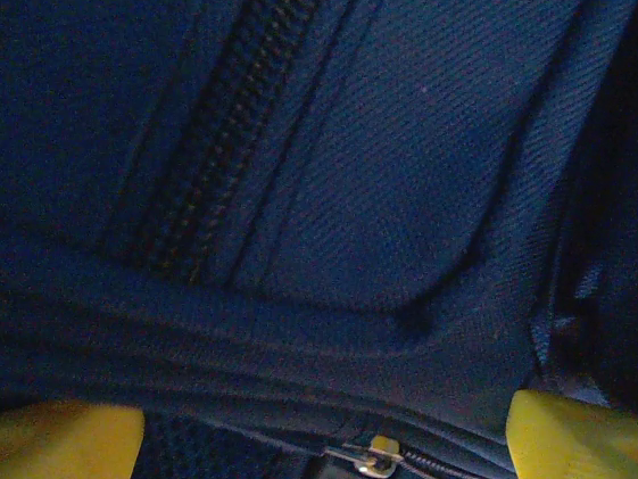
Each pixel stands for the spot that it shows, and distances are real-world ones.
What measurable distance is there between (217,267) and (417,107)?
0.042 m

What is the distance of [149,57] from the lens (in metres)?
0.062

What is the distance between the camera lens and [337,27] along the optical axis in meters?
0.068

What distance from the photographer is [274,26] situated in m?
0.067

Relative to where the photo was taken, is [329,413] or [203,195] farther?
[329,413]

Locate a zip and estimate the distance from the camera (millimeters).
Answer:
(228,124), 67 millimeters

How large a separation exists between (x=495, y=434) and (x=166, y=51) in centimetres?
10.3

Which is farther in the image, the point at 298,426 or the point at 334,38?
the point at 298,426

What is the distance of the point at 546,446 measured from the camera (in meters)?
0.078

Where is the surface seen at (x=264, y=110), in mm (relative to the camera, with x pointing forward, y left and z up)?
(67, 8, 19)

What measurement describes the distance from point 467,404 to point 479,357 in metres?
0.013

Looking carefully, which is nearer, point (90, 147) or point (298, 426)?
point (90, 147)

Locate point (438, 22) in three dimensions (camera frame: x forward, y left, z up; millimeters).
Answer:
(70, -19, 34)

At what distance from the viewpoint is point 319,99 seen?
69mm

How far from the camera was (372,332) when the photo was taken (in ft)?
0.255

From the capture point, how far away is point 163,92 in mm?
63

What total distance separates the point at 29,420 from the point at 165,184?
45 mm

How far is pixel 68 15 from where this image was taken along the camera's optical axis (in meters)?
0.059
